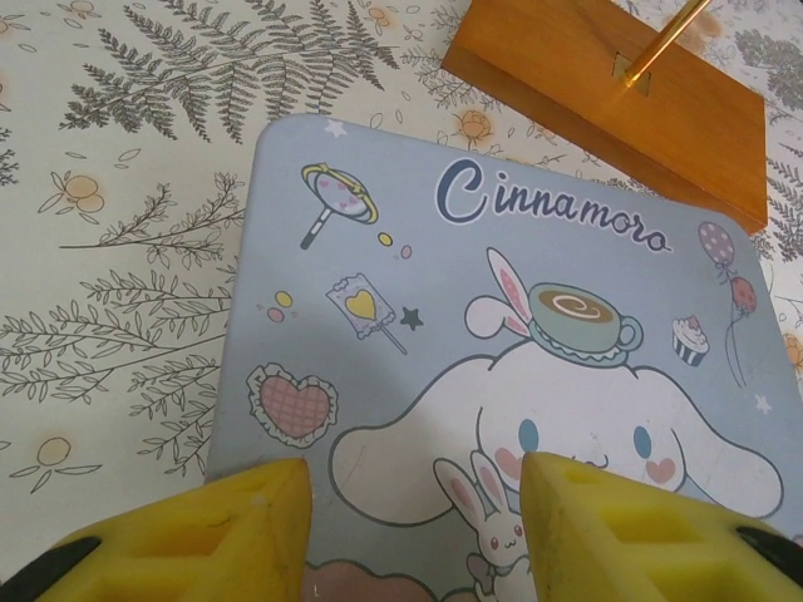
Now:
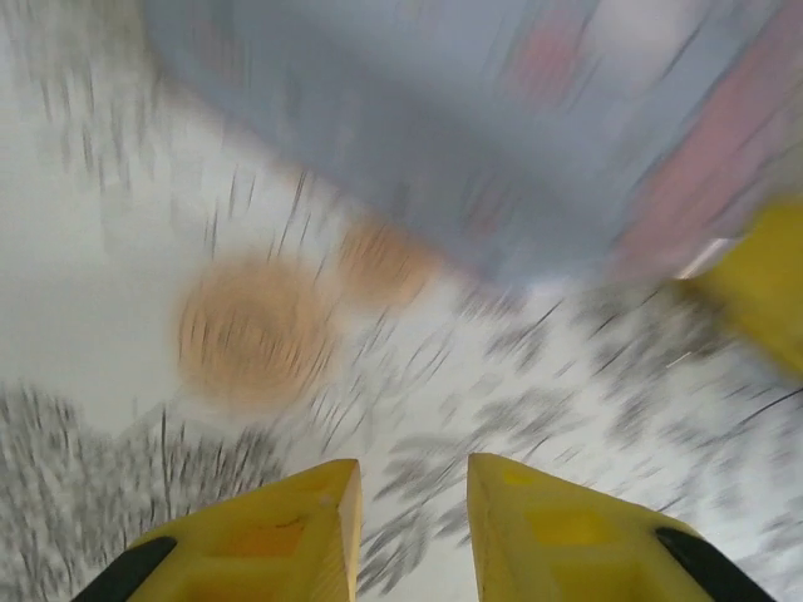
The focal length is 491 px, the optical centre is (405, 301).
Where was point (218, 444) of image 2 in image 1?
out of view
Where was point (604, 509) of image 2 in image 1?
on the gripper
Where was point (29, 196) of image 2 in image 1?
[128, 492]
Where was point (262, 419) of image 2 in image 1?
out of view
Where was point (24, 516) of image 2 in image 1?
out of view
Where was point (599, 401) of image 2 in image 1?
out of view
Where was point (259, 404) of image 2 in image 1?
out of view
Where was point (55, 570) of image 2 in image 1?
out of view
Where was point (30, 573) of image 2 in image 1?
out of view
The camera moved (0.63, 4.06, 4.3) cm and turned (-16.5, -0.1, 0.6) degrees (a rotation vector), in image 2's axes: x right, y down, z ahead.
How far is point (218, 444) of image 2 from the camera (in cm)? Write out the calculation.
Match in image 1: out of view, so can't triangulate
Estimated depth: about 12.5 cm
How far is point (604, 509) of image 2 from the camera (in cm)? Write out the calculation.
Match in image 1: it moves with the camera, so can't triangulate
Estimated depth: about 6.9 cm
